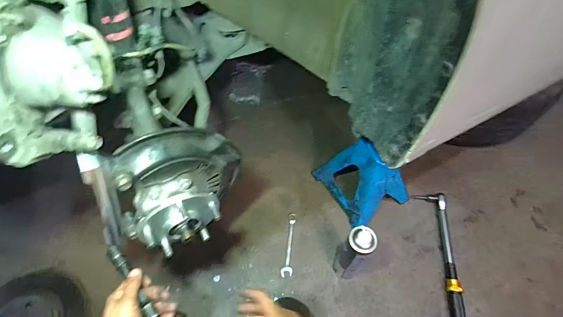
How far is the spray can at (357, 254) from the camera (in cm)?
79.5
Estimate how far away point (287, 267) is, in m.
0.934
